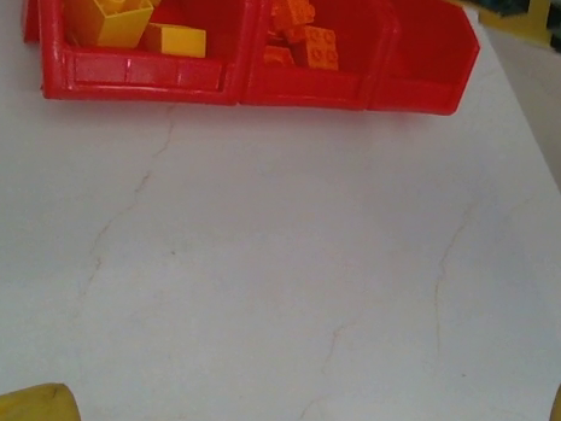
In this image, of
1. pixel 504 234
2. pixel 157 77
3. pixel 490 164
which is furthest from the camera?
pixel 490 164

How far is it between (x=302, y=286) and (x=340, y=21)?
0.223 meters

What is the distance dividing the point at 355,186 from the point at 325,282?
0.095 m

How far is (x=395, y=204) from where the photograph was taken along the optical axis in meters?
0.412

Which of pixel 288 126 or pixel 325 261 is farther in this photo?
pixel 288 126

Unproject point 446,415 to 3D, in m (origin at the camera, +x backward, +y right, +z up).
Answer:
(-0.353, 0.129, -0.159)

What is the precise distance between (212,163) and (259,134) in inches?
2.00

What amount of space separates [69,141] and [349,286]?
21.2 cm

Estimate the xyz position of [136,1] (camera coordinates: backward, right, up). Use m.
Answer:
(-0.282, -0.082, 0.120)

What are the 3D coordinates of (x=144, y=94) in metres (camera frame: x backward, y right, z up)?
(-0.291, -0.081, 0.069)

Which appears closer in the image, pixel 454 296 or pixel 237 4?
pixel 237 4

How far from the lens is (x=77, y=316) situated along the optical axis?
25.4cm

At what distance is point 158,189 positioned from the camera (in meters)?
0.305

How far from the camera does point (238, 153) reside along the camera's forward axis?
0.347m

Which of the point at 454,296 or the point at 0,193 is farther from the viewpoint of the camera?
the point at 454,296

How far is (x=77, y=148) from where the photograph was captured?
0.946 ft

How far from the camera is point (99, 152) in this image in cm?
29.4

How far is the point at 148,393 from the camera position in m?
0.256

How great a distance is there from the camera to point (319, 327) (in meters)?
0.326

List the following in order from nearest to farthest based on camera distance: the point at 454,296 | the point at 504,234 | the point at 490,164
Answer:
the point at 454,296 < the point at 504,234 < the point at 490,164

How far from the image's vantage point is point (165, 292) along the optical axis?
0.282 m

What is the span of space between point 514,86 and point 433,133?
0.244 metres

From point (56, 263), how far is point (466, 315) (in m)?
0.327
